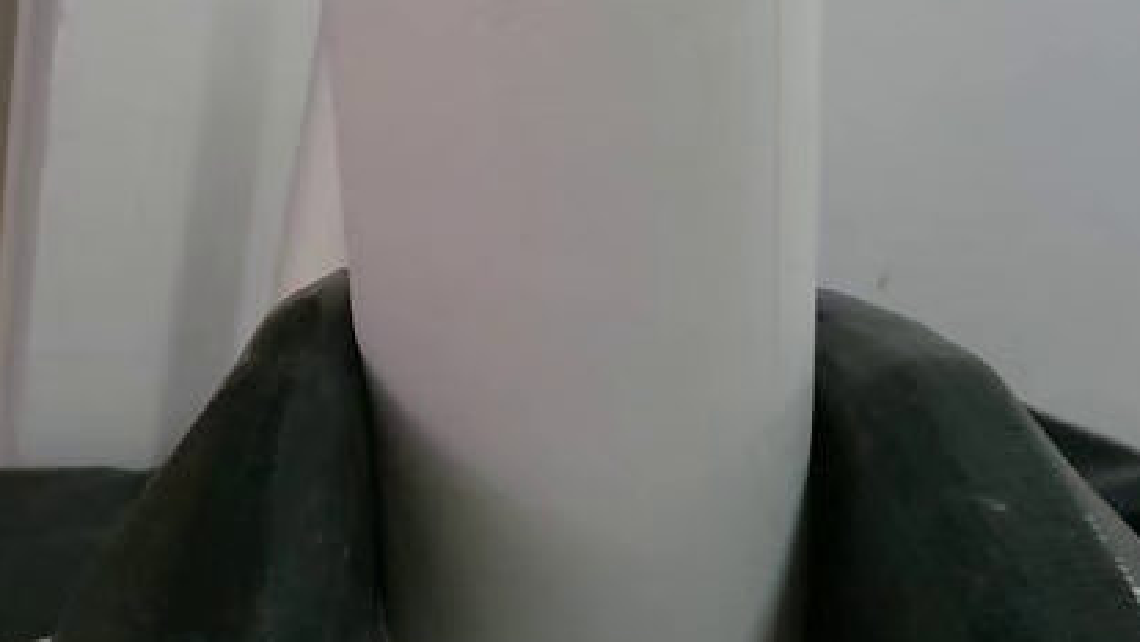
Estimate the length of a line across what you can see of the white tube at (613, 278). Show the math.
True size ≈ 3.0 cm
Opposite edges: (356, 278), (810, 278)
Size in the image = 810 - 356 = 454 px
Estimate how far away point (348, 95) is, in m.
0.075
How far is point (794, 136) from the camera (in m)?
0.069
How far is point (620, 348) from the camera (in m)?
0.067
